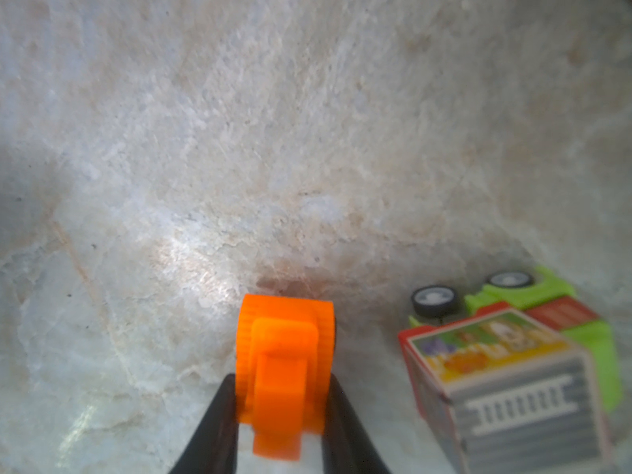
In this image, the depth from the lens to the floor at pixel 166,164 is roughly 3.3 inches.
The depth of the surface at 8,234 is 3.3 inches.
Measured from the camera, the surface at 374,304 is 3.7 inches away.
